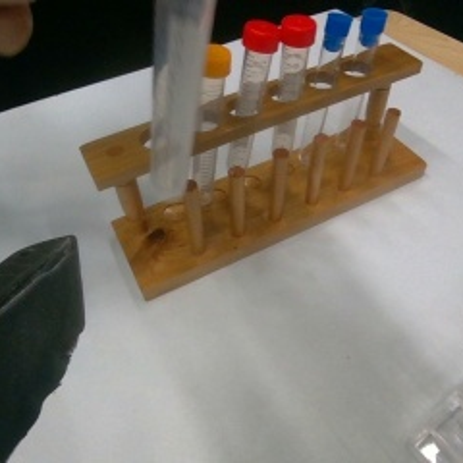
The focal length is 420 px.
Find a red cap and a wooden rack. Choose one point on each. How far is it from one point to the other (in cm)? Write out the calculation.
Red cap: at (261, 35), depth ~ 22.7 cm
Wooden rack: at (174, 249), depth ~ 28.4 cm
Gap in the image plane ~ 13.1 cm
Depth gap = 28.4 - 22.7 = 5.7 cm
Distance = sqrt(gap in the image plane**2 + depth gap**2) = sqrt(13.1**2 + 5.7**2) = 14.3 cm
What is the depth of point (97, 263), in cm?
29.7
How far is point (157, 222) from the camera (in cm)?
30.0
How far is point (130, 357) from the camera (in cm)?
25.0
